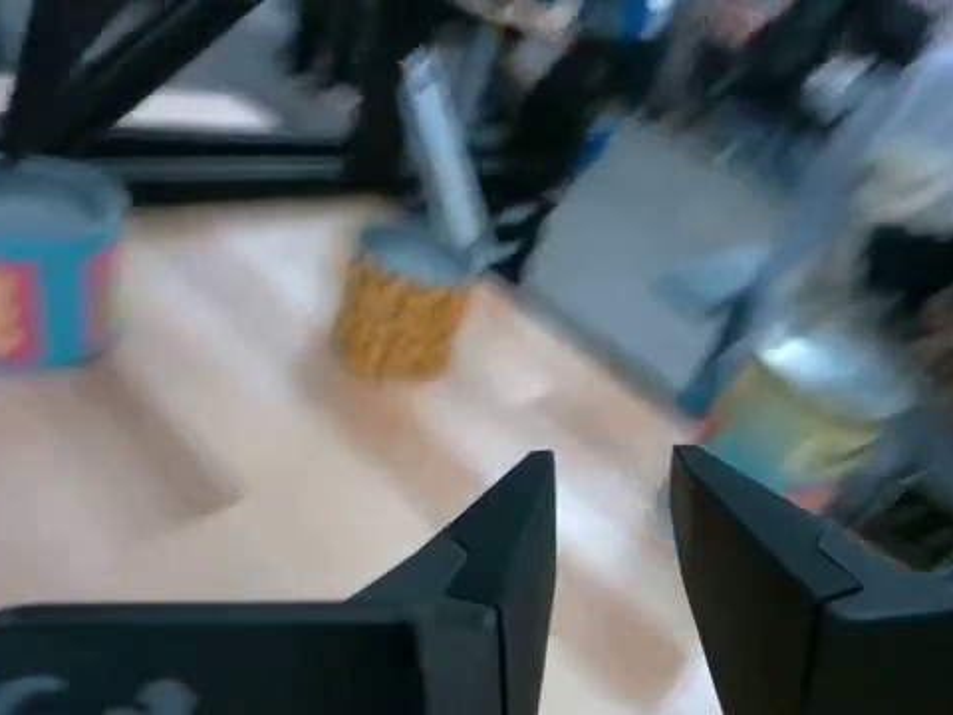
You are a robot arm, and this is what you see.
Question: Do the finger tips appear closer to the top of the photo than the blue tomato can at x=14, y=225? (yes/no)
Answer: No.

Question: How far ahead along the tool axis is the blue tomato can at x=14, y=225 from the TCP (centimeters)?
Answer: 13.2 centimeters.

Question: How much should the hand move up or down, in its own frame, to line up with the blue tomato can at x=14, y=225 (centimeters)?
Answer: Up by 2.5 centimeters.

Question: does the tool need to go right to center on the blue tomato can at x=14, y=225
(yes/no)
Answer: No.

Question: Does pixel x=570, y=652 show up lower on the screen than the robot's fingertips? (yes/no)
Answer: Yes.

